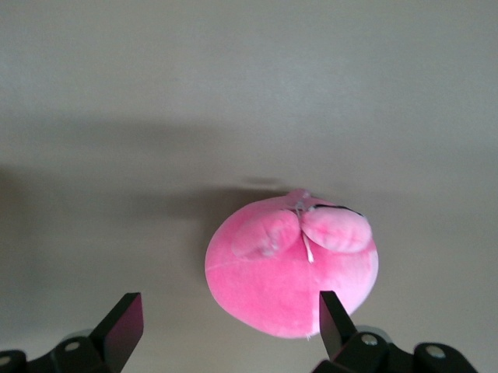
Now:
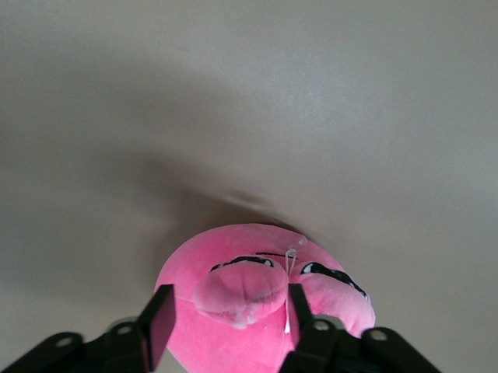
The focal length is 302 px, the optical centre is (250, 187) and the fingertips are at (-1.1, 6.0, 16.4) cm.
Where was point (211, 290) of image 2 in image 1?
[243, 238]
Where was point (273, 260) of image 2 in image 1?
[285, 208]
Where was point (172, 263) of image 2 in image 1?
[212, 244]
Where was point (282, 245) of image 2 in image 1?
[292, 203]
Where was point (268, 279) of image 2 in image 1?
[280, 217]
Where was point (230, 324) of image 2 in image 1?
[262, 256]
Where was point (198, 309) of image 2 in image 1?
[239, 257]
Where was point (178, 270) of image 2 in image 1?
[218, 246]
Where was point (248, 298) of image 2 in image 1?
[269, 232]
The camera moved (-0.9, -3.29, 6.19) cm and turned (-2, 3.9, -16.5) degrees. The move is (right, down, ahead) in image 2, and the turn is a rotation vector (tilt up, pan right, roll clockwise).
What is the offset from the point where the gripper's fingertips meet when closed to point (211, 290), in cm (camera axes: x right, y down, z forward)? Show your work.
Same point in image 1: (243, 238)
Lens distortion: small
Without the rotation = (243, 238) rotated by (2, -3.9, 16.5) degrees = (210, 221)
Parallax in y = 221 − 290 = -69 px
Pixels from centre = 221 − 187 = 34 px
Depth = (focal length × move down − pixels from centre × move ahead) / parallax = (302 × (-3.29) − 34 × 6.19) / (-69) = (-993.58 − 210.46) / (-69) = -1204.04 / (-69) = 17.4 cm
Right of the camera = (x − centre x) × depth / focal length = (211 − 250) × 17.4 / 302 = -2.2 cm
Down from the camera = (y − centre y) × depth / focal length = (290 − 187) × 17.4 / 302 = 5.9 cm
From the fingertips = (right, down, depth) − fingertips = (-2.2, 5.9, 17.4) − (-1.1, 6.0, 16.4) = (-1.1, -0.1, 1.0) cm
Between the fingers? maybe
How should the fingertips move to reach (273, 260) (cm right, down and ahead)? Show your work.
Same point in image 1: (285, 208)
Lens distortion: small
Without the rotation = (285, 208) rotated by (2, -3.9, 16.5) degrees = (259, 204)
Parallax in y = 204 − 260 = -56 px
Pixels from centre = 204 − 187 = 17 px
Depth = (focal length × move down − pixels from centre × move ahead) / parallax = (302 × (-3.29) − 17 × 6.19) / (-56) = (-993.58 − 105.23) / (-56) = -1098.81 / (-56) = 19.6 cm
Right of the camera = (x − centre x) × depth / focal length = (273 − 250) × 19.6 / 302 = 1.5 cm
Down from the camera = (y − centre y) × depth / focal length = (260 − 187) × 19.6 / 302 = 4.7 cm
From the fingertips = (right, down, depth) − fingertips = (1.5, 4.7, 19.6) − (-1.1, 6.0, 16.4) = (2.6, -1.3, 3.2) cm
Between the fingers? no
